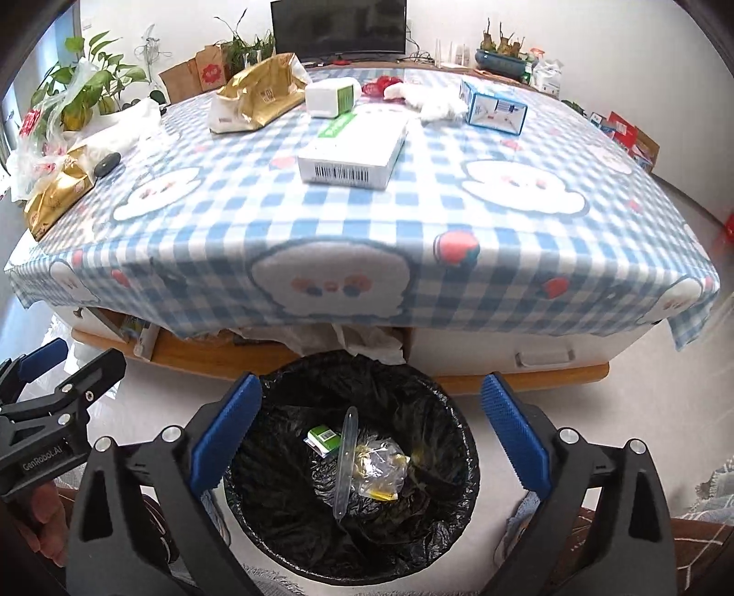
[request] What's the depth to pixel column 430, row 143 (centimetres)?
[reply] 22.5 centimeters
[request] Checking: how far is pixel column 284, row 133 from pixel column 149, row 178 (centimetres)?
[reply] 16.8 centimeters
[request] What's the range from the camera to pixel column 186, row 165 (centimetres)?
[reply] 22.6 centimeters
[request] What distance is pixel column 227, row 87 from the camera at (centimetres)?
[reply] 21.8 centimeters
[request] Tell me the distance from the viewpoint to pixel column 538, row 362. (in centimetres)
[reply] 33.5 centimeters
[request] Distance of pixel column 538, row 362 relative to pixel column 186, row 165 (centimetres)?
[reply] 49.4 centimeters
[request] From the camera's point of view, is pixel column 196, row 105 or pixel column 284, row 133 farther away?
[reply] pixel column 196, row 105
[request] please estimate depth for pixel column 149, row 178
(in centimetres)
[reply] 22.3 centimeters
